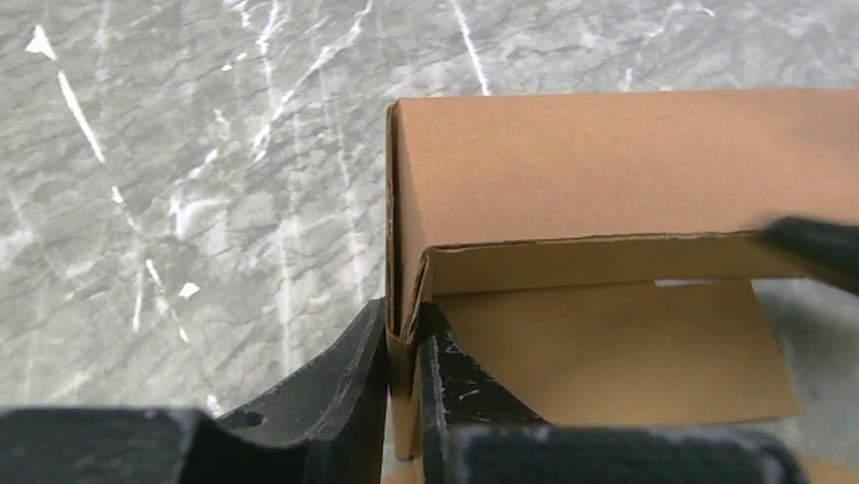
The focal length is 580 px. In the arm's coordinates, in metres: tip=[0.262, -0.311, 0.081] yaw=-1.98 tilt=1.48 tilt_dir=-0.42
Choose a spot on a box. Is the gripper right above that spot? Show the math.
Box: pixel (545, 214)
Where the gripper would land: (405, 315)
Gap right in the picture ~ 0.023 m
Gap up in the picture ~ -0.002 m
Picture right, in the arm's axes = (cos(yaw), sin(yaw)) = (cos(-1.98), sin(-1.98)) = (-0.398, -0.917)
Picture up, in the arm's axes = (-sin(yaw), cos(yaw)) = (0.917, -0.398)
Move = gap right * picture right + gap up * picture up = 0.023 * (-0.398, -0.917) + (-0.002) * (0.917, -0.398) = (-0.011, -0.020) m
Goal = tip + move = (0.262, -0.311) + (-0.011, -0.020) = (0.251, -0.331) m
Length of the move = sqrt((-0.011)**2 + (-0.020)**2) = 0.023 m
Lined up (within 0.02 m)? 0.023 >= 0.02, so no
